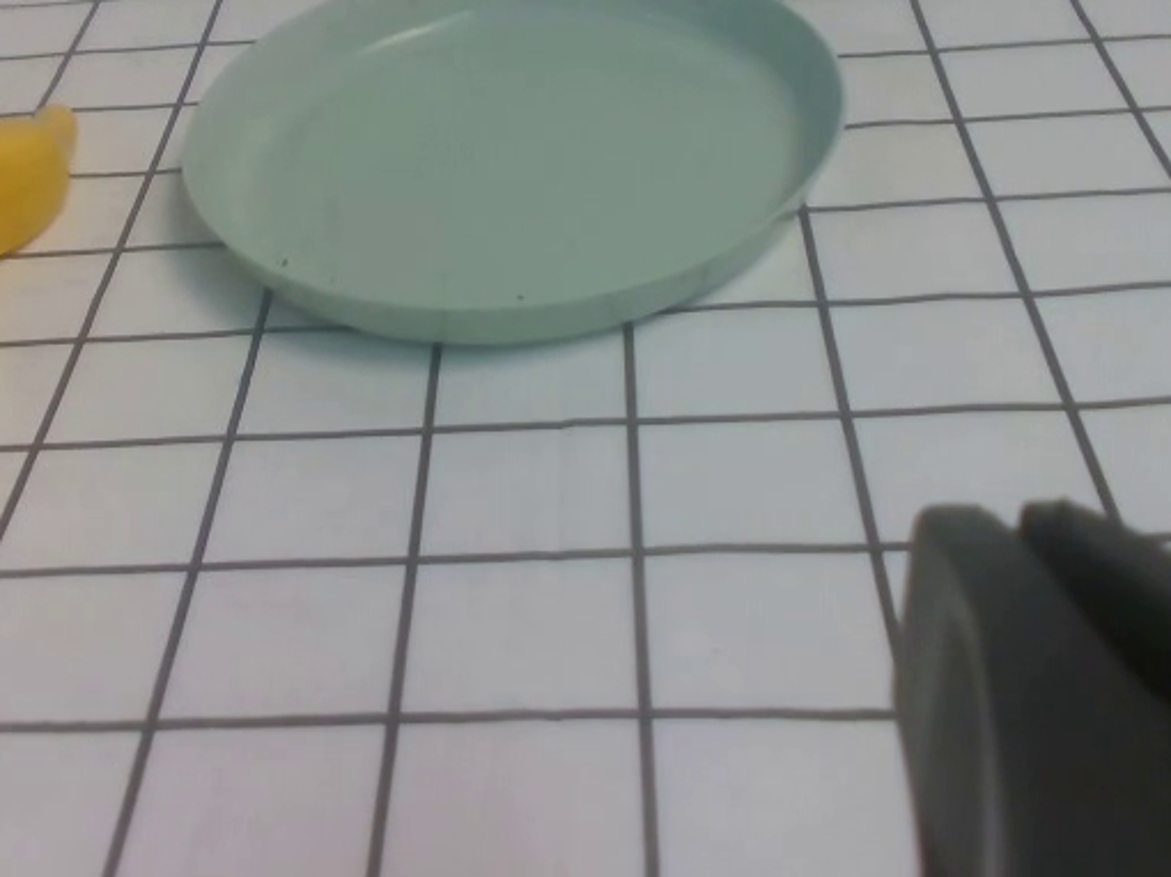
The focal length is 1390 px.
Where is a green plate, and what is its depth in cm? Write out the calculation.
Pixel: (513, 145)
Endpoints: (184, 150), (830, 150)
Apparent size = 830 - 184 = 646 px
True size: about 18.7 cm
Depth = focal length * true size / apparent size = 1390 * 18.7 / 646 = 40.2 cm
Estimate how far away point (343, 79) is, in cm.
46.5
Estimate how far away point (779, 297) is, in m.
0.365
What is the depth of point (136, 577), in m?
0.311
